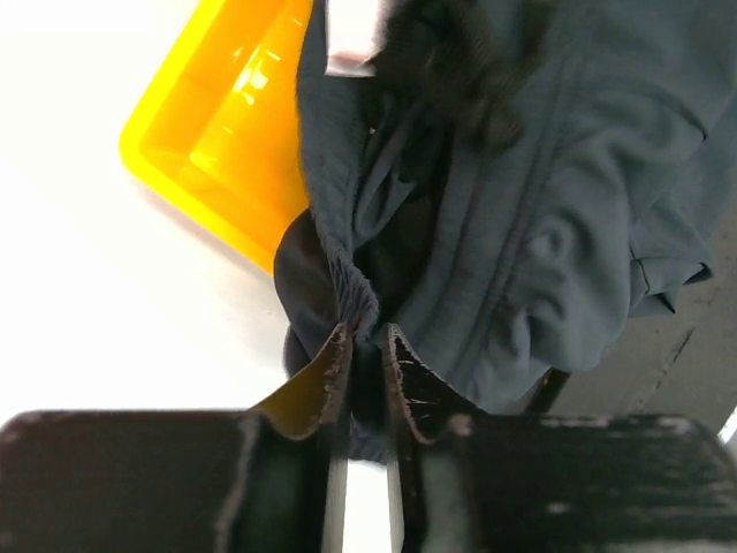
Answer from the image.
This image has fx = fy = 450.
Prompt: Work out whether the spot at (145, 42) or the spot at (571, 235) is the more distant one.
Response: The spot at (145, 42)

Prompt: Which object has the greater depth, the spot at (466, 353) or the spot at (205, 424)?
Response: The spot at (466, 353)

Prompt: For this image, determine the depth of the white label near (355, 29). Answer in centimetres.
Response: Approx. 20 centimetres

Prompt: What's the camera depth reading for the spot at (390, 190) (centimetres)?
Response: Approx. 20 centimetres

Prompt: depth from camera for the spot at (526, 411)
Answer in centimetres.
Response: Approx. 34 centimetres

